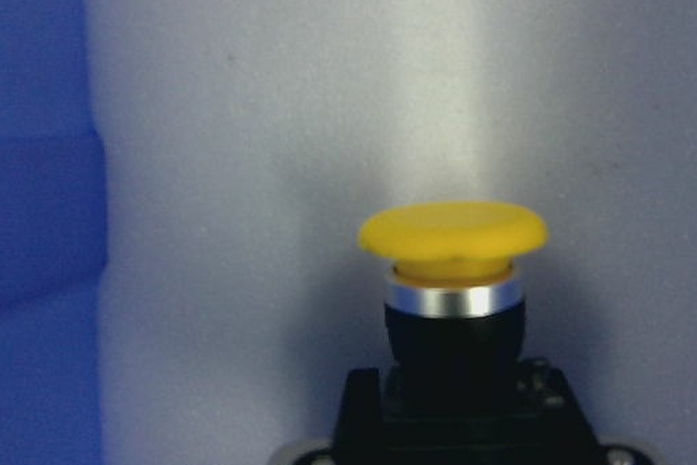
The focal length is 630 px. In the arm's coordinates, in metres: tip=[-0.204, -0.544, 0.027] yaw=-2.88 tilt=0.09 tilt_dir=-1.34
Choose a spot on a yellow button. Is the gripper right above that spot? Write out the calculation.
Yellow button: pixel (451, 242)
Where the gripper would land: (454, 408)
Offset right in the picture ≈ -0.001 m
Offset up in the picture ≈ 0.045 m
Picture right, in the arm's axes = (cos(yaw), sin(yaw)) = (cos(-2.88), sin(-2.88)) = (-0.966, -0.259)
Picture up, in the arm's axes = (-sin(yaw), cos(yaw)) = (0.259, -0.966)
Move = offset right * picture right + offset up * picture up = -0.001 * (-0.966, -0.259) + 0.045 * (0.259, -0.966) = (0.013, -0.043) m
Target = tip + move = (-0.204, -0.544) + (0.013, -0.043) = (-0.191, -0.587) m
Length of the move = sqrt(0.013^2 + (-0.043)^2) = 0.045 m
Lined up (within 0.02 m)? 0.045 >= 0.02, so no
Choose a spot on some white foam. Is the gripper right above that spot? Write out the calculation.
White foam: pixel (337, 38)
Where the gripper would land: (454, 408)
Offset right in the picture ≈ -0.027 m
Offset up in the picture ≈ 0.093 m
Picture right, in the arm's axes = (cos(yaw), sin(yaw)) = (cos(-2.88), sin(-2.88)) = (-0.966, -0.259)
Picture up, in the arm's axes = (-sin(yaw), cos(yaw)) = (0.259, -0.966)
Move = offset right * picture right + offset up * picture up = -0.027 * (-0.966, -0.259) + 0.093 * (0.259, -0.966) = (0.050, -0.083) m
Target = tip + move = (-0.204, -0.544) + (0.050, -0.083) = (-0.154, -0.627) m
Length of the move = sqrt(0.050^2 + (-0.083)^2) = 0.097 m
Lined up (within 0.02 m)? 0.097 >= 0.02, so no
